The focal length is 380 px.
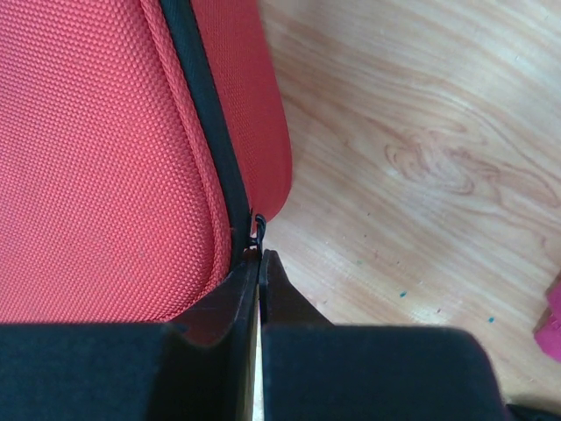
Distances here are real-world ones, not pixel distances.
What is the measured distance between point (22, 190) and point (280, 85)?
0.406ft

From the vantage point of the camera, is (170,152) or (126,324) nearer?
(126,324)

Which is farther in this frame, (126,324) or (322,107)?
(322,107)

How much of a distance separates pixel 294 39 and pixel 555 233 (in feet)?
0.508

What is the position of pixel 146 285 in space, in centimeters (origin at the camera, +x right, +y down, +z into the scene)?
(-4.4, 2.5, 12.4)

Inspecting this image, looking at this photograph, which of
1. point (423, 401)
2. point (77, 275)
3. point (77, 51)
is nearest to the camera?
point (423, 401)

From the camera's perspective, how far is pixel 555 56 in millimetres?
158

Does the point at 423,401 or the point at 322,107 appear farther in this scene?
the point at 322,107

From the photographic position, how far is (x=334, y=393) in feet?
0.098

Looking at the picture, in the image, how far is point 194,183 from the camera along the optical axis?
10.9 cm

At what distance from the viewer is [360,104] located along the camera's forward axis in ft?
0.604

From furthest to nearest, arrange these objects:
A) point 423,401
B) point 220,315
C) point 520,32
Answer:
point 520,32 → point 220,315 → point 423,401

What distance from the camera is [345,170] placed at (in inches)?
7.70

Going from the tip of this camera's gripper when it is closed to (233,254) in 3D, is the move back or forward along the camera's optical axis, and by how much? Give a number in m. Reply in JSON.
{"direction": "back", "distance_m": 0.030}

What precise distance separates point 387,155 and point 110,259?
13.4 centimetres

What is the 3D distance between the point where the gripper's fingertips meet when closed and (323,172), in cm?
7.0

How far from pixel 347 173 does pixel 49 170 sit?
0.133m

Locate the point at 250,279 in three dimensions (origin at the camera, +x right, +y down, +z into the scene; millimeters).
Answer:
(-9, 20, 107)

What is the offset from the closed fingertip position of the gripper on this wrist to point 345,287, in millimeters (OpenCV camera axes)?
(44, 25, 65)

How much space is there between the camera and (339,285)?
0.215 metres

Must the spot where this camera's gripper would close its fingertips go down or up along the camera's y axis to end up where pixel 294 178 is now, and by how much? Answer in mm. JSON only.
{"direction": "up", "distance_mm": 36}

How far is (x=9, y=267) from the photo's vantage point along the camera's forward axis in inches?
5.49

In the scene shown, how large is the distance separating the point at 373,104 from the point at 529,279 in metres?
0.115

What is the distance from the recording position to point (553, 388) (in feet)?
0.649

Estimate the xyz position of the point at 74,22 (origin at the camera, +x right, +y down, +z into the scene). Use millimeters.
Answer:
(-56, -51, 101)

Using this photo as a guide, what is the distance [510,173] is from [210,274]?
14.6 centimetres

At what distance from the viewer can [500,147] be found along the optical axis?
0.173 meters
